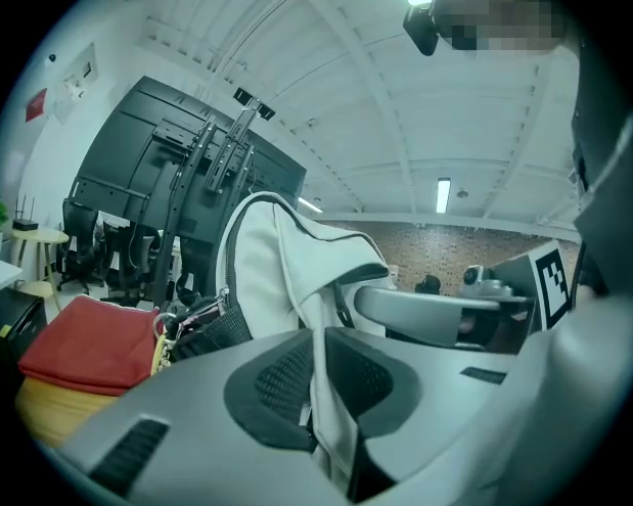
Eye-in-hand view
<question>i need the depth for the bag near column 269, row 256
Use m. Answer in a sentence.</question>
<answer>The camera depth at the bag near column 269, row 256 is 0.14 m.</answer>
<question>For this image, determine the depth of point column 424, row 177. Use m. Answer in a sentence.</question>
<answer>From where the picture was taken, point column 424, row 177 is about 2.38 m away.</answer>
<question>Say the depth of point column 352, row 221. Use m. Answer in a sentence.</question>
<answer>The distance between the lens and point column 352, row 221 is 4.70 m.</answer>
